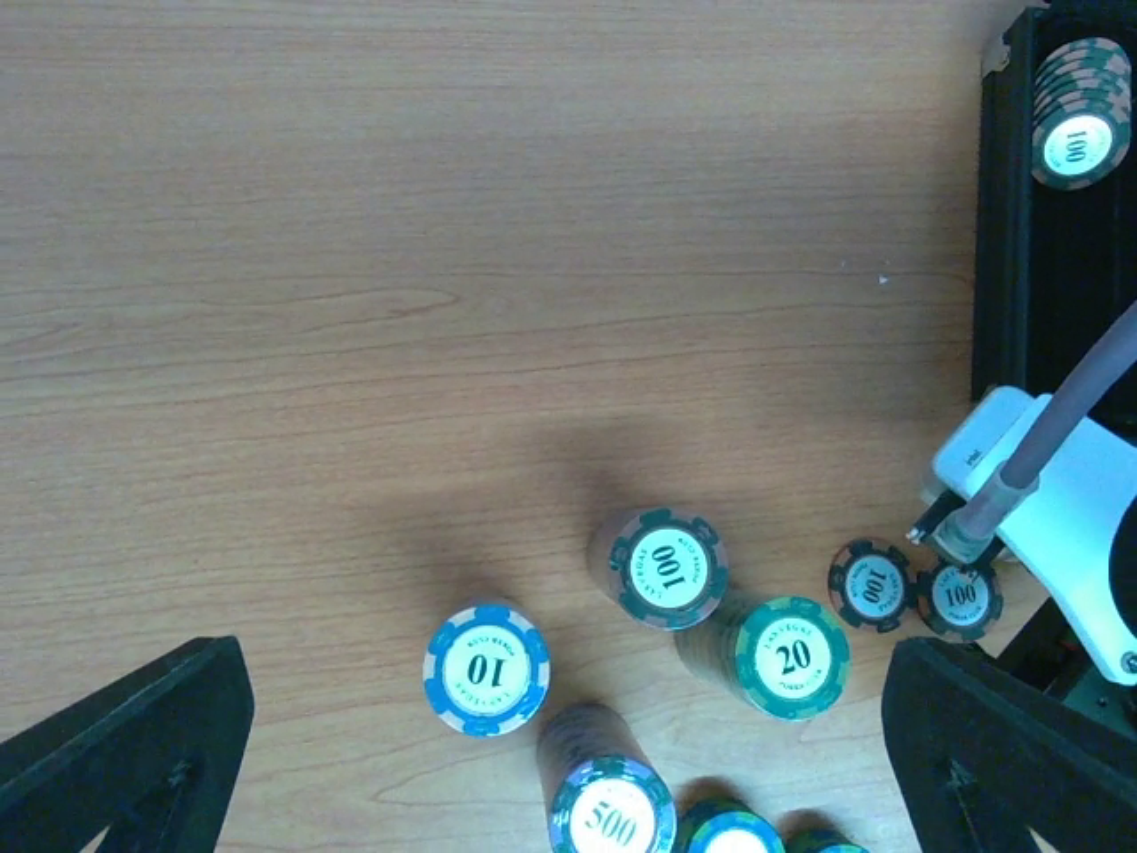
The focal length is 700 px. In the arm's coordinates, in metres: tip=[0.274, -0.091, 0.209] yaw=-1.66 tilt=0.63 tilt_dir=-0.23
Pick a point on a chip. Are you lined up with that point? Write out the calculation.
Chip: pixel (487, 656)
Where the gripper would land if lowered vertically: (528, 612)
Gap right in the image: about -0.013 m
Gap up in the image: about -0.013 m
Image right, in the arm's axes = (cos(yaw), sin(yaw)) = (cos(-1.66), sin(-1.66)) = (-0.089, -0.996)
Image up, in the arm's axes = (-sin(yaw), cos(yaw)) = (0.996, -0.089)
Move = gap right * image right + gap up * image up = -0.013 * (-0.089, -0.996) + (-0.013) * (0.996, -0.089) = (-0.012, 0.014) m
New position = tip + move = (0.274, -0.091) + (-0.012, 0.014) = (0.262, -0.077) m
Length of the move = sqrt((-0.012)^2 + 0.014^2) = 0.018 m
Lined up (within 0.02 m)? 0.018 < 0.02, so yes
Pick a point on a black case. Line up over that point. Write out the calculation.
Black case: pixel (1056, 253)
Where the gripper would land if lowered vertically: (528, 612)
Gap right in the image: about 0.249 m
Gap up in the image: about 0.157 m
Image right, in the arm's axes = (cos(yaw), sin(yaw)) = (cos(-1.66), sin(-1.66)) = (-0.089, -0.996)
Image up, in the arm's axes = (-sin(yaw), cos(yaw)) = (0.996, -0.089)
Move = gap right * image right + gap up * image up = 0.249 * (-0.089, -0.996) + 0.157 * (0.996, -0.089) = (0.134, -0.262) m
New position = tip + move = (0.274, -0.091) + (0.134, -0.262) = (0.408, -0.353) m
Length of the move = sqrt(0.134^2 + (-0.262)^2) = 0.294 m
Lined up before moving (within 0.02 m)? 0.294 >= 0.02, so no
